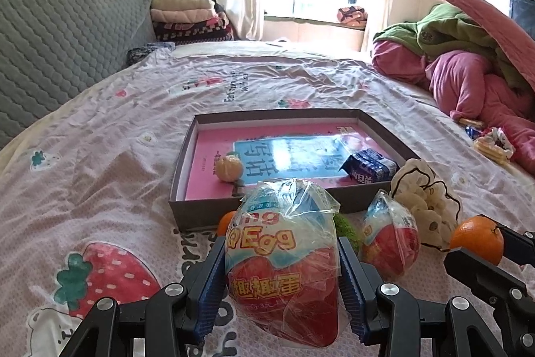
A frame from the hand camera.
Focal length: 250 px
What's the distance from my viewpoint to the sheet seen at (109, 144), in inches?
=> Approximately 13 in.
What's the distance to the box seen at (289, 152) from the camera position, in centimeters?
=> Approximately 35 cm.
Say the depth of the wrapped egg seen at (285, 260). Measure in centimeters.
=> Approximately 8 cm.
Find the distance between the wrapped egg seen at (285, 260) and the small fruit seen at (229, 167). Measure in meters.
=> Approximately 0.20 m.
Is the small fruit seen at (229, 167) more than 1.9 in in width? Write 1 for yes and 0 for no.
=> 0
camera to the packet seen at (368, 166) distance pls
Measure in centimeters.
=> Approximately 27 cm.
